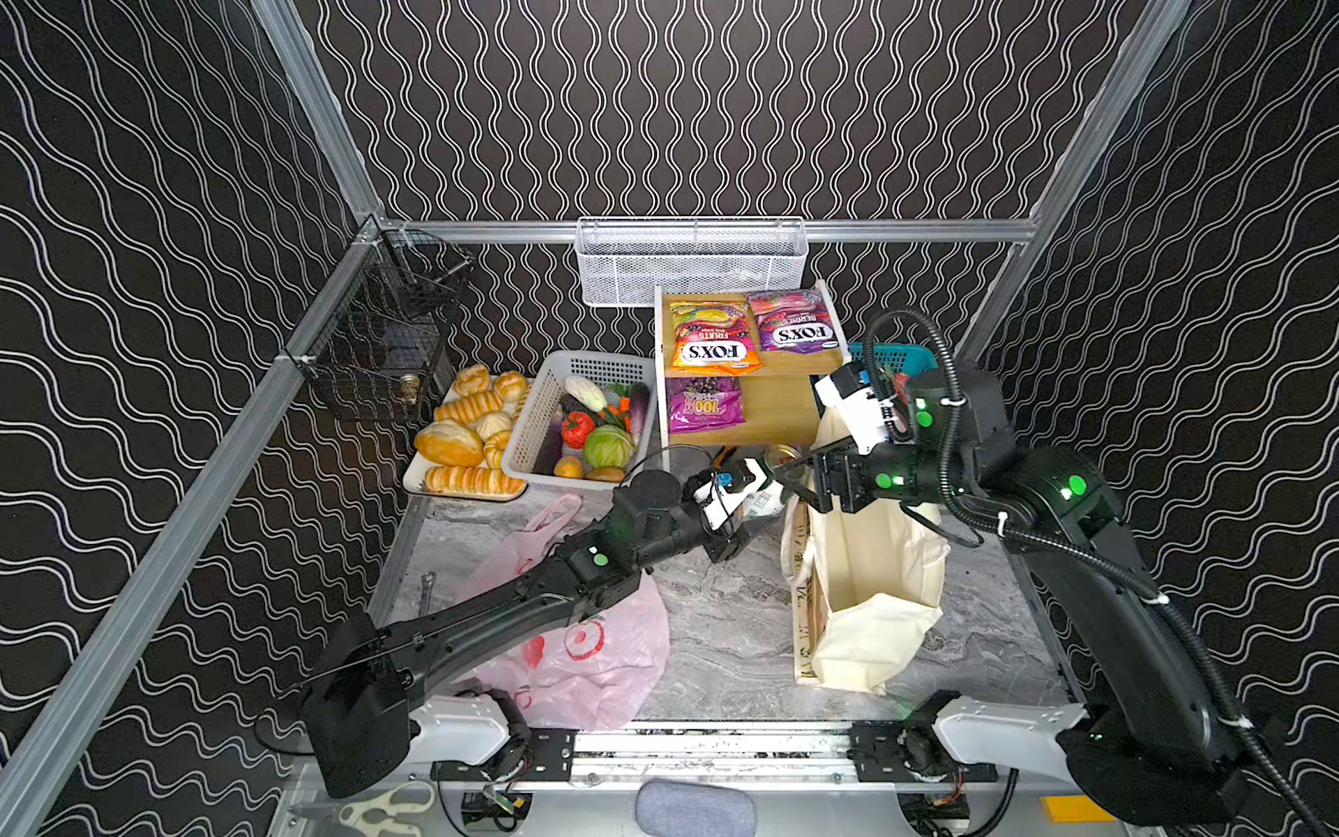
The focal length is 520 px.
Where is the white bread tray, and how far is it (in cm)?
(415, 479), 105.9 cm
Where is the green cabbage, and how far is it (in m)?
(609, 446), 1.009 m
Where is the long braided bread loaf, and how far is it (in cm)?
(441, 478), 102.9 cm
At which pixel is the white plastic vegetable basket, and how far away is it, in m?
(584, 420), 1.078 m
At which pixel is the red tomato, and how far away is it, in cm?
(576, 426), 107.2 cm
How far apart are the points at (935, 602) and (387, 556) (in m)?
0.946
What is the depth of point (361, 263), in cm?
86.4
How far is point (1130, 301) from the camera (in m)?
0.766
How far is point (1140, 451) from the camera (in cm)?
73.2
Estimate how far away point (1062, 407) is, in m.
0.896
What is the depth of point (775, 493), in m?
0.633
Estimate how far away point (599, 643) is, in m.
0.830
